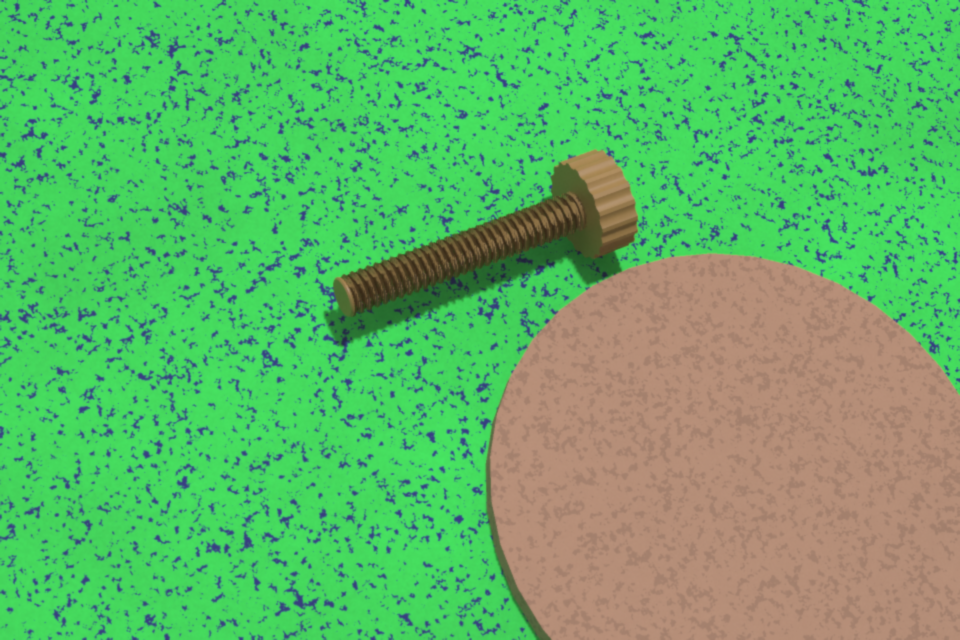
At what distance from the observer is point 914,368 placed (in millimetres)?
531

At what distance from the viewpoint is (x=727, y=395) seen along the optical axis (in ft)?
1.706

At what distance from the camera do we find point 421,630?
1.615ft

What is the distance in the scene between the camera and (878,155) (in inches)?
21.81

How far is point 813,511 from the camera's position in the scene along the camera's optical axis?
51.4 centimetres

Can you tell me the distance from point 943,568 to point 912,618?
1.2cm

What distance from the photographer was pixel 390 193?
1.730 feet

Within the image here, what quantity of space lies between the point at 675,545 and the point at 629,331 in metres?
0.043

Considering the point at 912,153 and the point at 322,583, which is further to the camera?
the point at 912,153

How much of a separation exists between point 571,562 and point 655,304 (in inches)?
2.18

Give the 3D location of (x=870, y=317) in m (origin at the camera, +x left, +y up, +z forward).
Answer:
(-0.075, 0.000, 0.533)

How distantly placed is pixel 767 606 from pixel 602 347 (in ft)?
0.187

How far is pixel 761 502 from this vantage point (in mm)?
512

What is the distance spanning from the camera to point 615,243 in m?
0.521

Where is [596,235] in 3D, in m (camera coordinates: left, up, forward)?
(-0.022, 0.016, 0.519)

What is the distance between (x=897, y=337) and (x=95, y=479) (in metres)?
0.155

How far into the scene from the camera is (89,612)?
48.1 centimetres

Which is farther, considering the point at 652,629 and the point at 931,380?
the point at 931,380

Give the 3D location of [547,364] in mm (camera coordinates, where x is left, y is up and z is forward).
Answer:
(-12, -8, 515)

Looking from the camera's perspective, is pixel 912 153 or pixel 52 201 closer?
pixel 52 201
